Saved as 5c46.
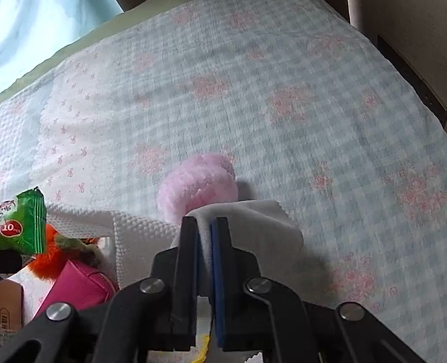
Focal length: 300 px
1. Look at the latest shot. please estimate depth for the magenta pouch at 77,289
Maybe 25.8 centimetres.
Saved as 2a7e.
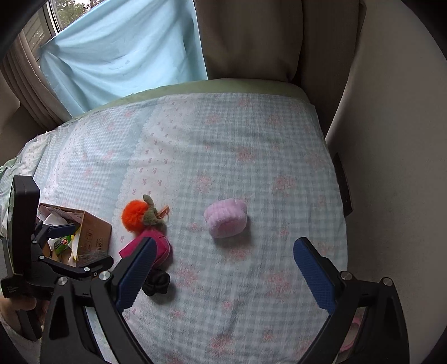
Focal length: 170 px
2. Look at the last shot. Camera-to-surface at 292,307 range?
24.0 centimetres, roughly.
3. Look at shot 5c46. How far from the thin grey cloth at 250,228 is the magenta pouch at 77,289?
approx 20.6 centimetres
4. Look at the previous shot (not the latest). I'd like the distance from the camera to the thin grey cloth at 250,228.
It's roughly 15.3 centimetres from the lens.
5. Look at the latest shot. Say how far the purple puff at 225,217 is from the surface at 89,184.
Approximately 47.1 centimetres.
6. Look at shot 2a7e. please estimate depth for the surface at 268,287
That's 26.5 centimetres.
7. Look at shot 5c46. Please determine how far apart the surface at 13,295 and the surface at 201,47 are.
Straight line: 45.1 centimetres.
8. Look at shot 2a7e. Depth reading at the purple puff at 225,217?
The depth is 27.6 centimetres.
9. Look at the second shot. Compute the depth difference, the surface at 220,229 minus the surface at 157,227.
Around -5.4 centimetres, I think.
